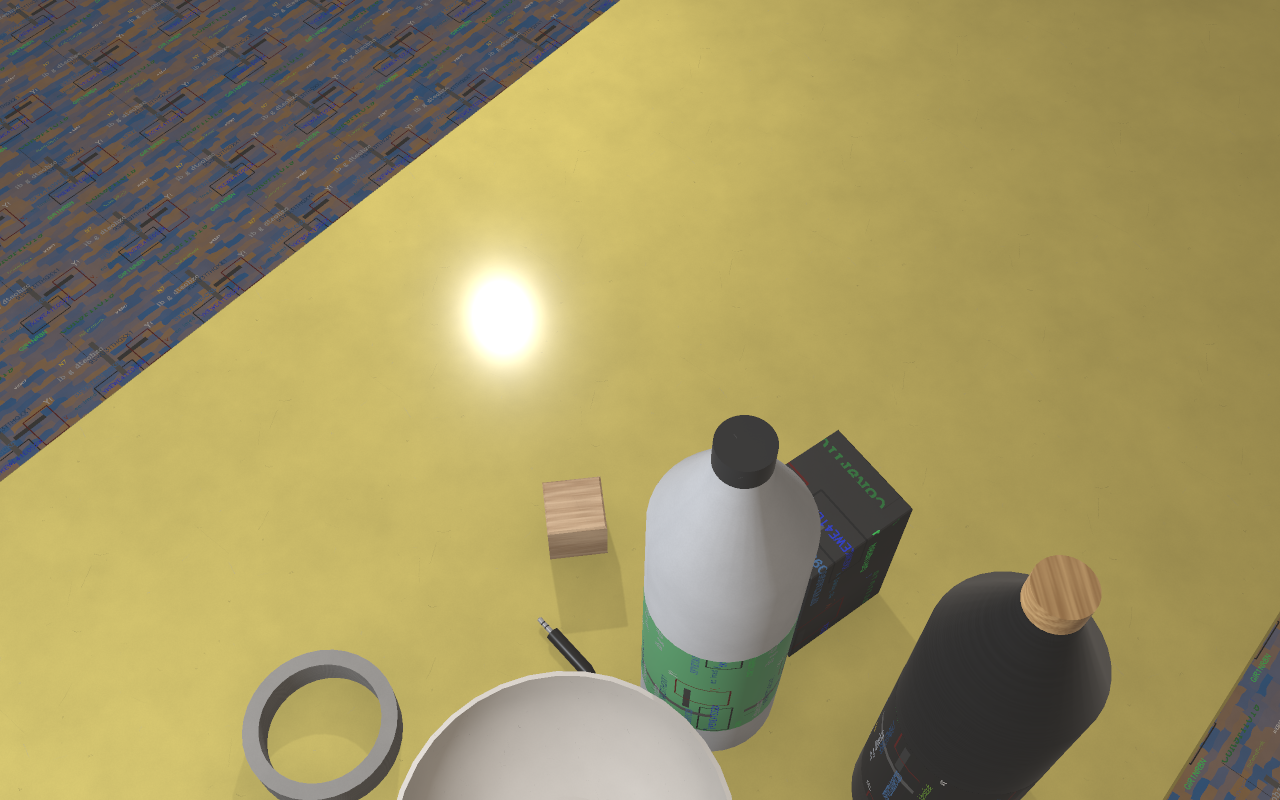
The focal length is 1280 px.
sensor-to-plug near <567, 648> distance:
84.5 cm
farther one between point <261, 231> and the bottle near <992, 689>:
Point <261, 231>
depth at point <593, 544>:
87.7 cm
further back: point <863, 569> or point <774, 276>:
Point <774, 276>
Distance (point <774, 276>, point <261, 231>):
147.7 cm
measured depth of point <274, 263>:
222.9 cm
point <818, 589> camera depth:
77.4 cm
